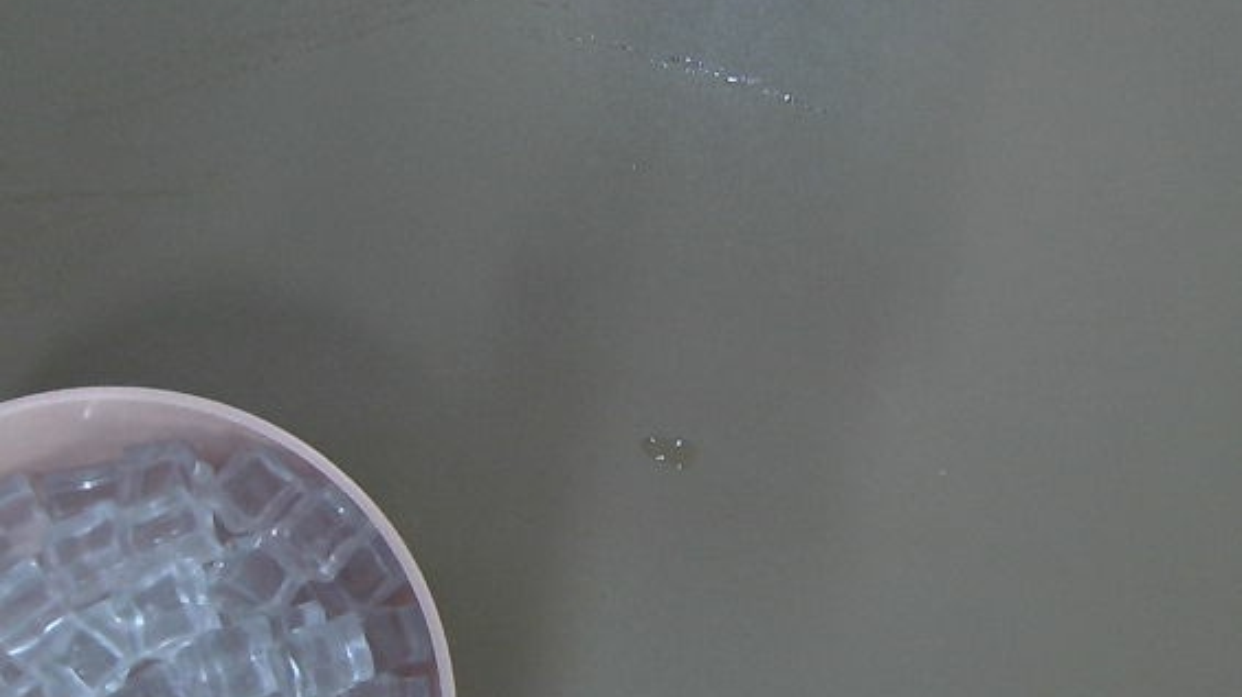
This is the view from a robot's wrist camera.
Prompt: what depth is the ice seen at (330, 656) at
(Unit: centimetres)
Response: Its depth is about 33 centimetres.

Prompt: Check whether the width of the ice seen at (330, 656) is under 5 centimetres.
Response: yep

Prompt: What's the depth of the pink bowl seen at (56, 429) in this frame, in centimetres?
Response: Estimated at 31 centimetres.

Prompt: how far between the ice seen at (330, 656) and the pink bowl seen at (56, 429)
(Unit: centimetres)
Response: My estimate is 11 centimetres.

